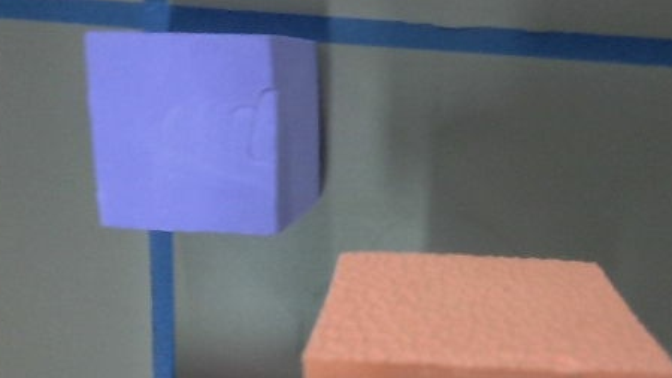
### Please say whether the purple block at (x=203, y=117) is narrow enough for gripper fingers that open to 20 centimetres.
yep

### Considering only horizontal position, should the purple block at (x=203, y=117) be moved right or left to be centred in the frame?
right

